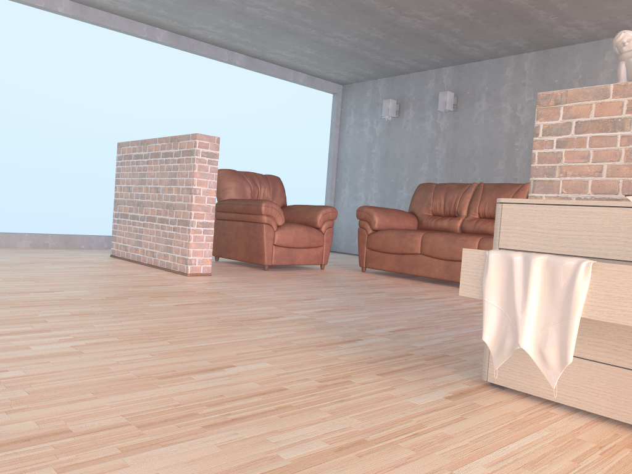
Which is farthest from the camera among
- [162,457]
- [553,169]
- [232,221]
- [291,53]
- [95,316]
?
[291,53]

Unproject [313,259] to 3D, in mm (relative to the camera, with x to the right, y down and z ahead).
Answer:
(-21, 214, 5207)

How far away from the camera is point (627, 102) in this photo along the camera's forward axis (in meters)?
1.91

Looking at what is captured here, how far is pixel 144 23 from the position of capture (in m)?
5.97

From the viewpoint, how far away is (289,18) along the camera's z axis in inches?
216

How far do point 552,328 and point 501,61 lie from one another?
18.1ft

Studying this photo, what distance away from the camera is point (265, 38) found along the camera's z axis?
6172 millimetres

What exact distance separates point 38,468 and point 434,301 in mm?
2961

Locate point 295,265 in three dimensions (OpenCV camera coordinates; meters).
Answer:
(-0.19, 0.26, 5.06)

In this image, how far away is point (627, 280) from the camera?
1.28 m

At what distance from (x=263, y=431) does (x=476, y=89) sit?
597 centimetres

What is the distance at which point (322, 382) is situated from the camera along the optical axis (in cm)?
169

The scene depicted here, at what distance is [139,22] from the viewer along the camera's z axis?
5.93 meters

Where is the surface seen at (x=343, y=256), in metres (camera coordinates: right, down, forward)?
(0.37, 0.26, 7.43)

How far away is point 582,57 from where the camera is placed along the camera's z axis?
5575 mm

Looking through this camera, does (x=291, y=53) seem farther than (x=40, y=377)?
Yes

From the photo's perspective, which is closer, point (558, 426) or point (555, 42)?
point (558, 426)

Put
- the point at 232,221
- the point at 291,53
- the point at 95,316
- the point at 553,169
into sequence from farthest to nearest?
1. the point at 291,53
2. the point at 232,221
3. the point at 95,316
4. the point at 553,169

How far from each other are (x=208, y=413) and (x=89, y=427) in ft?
0.90

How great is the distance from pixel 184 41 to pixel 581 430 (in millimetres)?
6020

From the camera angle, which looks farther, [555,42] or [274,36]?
[274,36]

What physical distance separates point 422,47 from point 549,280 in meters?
5.19

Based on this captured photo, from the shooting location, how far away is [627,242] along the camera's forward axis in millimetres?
1476
